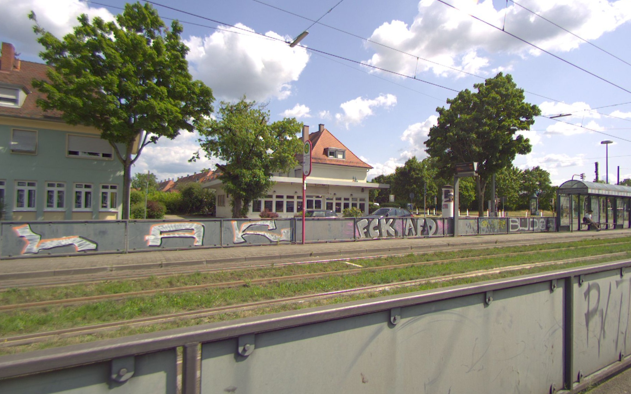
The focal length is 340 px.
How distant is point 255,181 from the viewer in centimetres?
2358

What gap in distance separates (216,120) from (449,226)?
56.2 ft

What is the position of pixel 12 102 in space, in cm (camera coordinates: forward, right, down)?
(2266, -2001, -605)

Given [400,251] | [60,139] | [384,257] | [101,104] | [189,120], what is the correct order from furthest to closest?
[60,139]
[189,120]
[101,104]
[400,251]
[384,257]

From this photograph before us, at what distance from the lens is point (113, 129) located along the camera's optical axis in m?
16.8

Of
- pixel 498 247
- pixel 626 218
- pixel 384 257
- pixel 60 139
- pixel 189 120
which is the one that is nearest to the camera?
pixel 384 257

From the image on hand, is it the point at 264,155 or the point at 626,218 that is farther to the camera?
the point at 626,218

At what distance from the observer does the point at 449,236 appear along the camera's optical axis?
14346 mm

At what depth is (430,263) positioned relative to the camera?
875 centimetres

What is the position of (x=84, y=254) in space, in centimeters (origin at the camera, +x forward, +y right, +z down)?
(890, -602, 143)

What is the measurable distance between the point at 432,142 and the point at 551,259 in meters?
21.4

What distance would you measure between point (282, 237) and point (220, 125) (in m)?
12.9

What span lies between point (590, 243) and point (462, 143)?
19.4 m

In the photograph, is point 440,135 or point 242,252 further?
point 440,135

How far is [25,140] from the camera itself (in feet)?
66.5

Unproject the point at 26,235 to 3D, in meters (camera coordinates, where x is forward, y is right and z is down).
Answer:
(8.22, -6.94, 0.88)

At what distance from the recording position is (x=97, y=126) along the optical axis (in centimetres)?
1800

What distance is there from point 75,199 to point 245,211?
10.6 metres

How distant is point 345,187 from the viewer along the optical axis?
111 ft

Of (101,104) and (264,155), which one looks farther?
(264,155)

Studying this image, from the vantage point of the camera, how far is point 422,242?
40.5 feet

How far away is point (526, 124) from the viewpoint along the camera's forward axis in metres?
32.2

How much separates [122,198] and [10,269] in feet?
45.3
